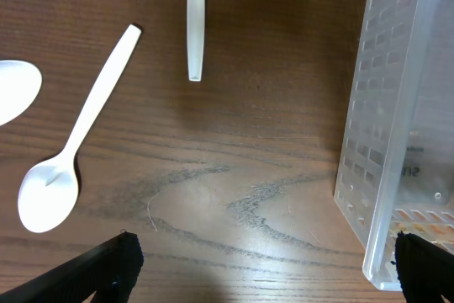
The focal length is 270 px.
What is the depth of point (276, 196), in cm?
21.5
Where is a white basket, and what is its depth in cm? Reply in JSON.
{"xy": [434, 182], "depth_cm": 22.5}
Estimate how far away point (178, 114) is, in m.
0.20
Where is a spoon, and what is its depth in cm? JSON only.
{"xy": [17, 75], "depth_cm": 17.8}
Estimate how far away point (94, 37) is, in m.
0.18
